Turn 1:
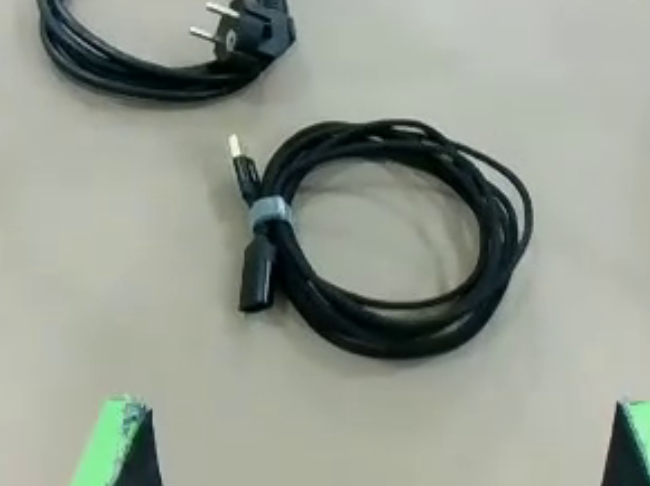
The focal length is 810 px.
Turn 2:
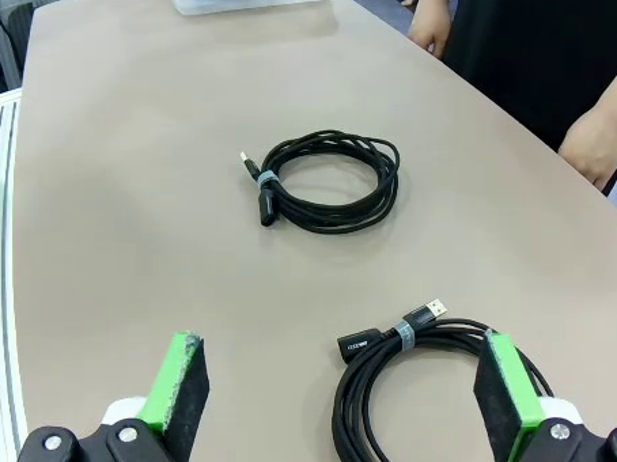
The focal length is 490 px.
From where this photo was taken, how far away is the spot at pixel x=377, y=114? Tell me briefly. Estimated at 576 millimetres.
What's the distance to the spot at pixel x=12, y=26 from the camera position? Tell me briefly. I'd say 1681 millimetres.
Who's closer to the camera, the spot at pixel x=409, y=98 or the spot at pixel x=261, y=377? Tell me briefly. The nearer one is the spot at pixel x=261, y=377.
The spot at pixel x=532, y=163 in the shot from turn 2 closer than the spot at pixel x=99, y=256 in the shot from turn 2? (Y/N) N
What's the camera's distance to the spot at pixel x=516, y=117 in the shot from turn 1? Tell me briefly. Depth: 474 millimetres.
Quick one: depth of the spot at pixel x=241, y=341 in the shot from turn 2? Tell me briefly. 357 millimetres or so.
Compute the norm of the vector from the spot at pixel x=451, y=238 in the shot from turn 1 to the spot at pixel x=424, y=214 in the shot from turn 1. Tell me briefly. Roughly 19 millimetres in a straight line.
